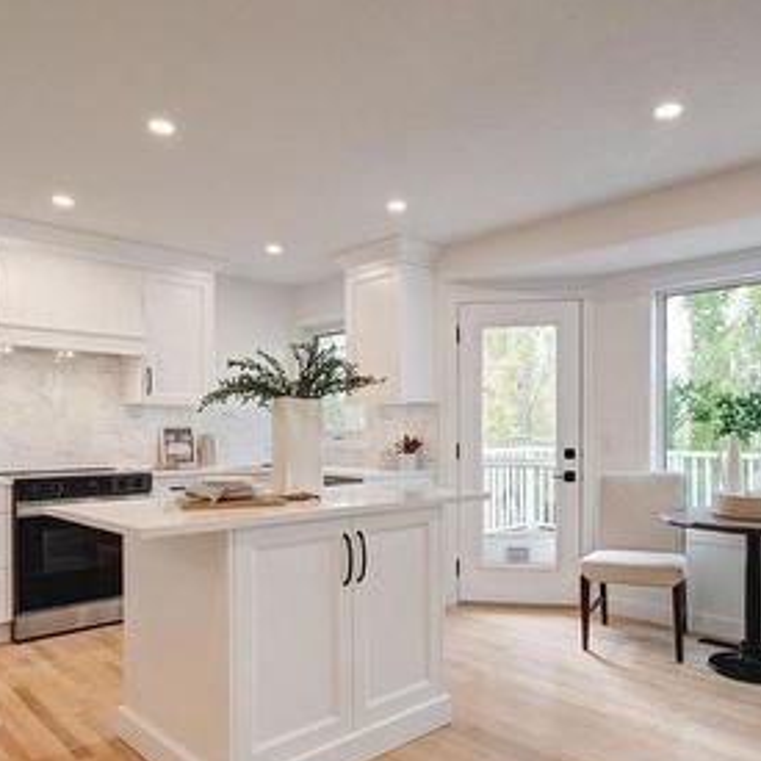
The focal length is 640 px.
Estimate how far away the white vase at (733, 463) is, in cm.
322.9
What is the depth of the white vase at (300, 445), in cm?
245.5
